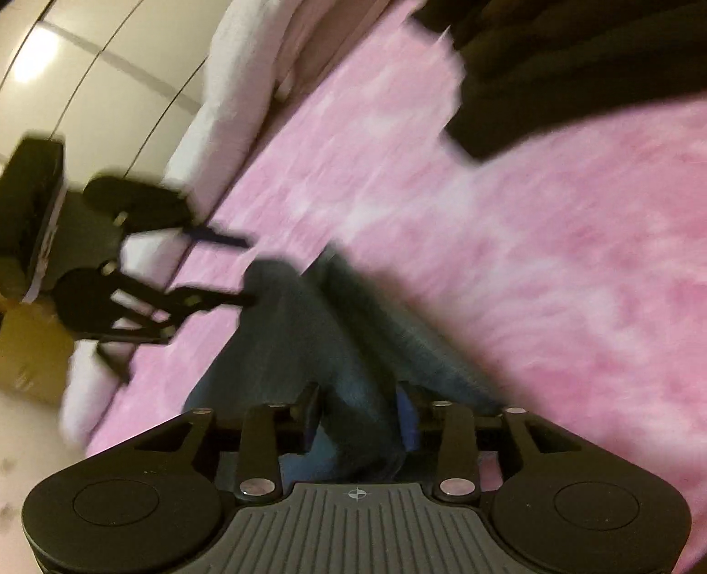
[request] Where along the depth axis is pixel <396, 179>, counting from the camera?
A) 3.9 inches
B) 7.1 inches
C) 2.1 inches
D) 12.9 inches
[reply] D
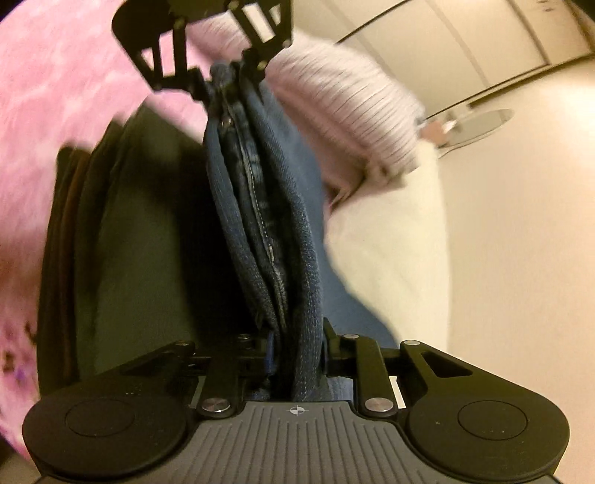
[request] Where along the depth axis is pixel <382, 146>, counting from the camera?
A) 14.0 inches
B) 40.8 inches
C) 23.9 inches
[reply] C
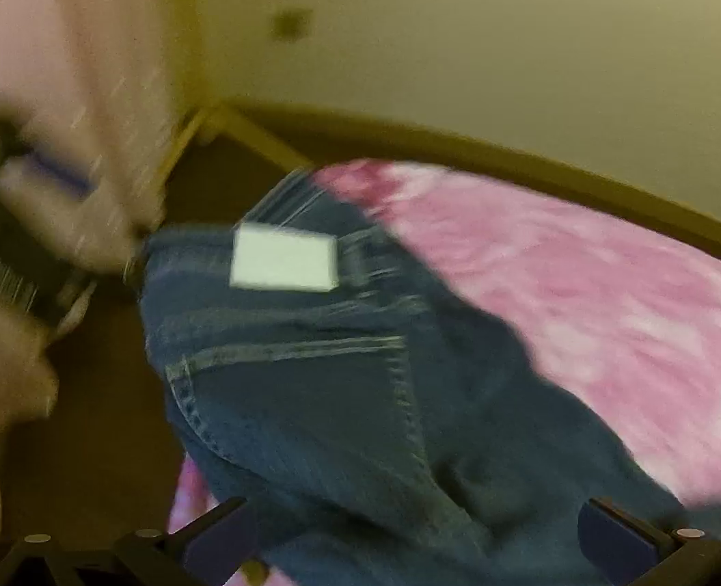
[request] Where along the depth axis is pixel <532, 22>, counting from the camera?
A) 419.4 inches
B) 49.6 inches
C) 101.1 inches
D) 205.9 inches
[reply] B
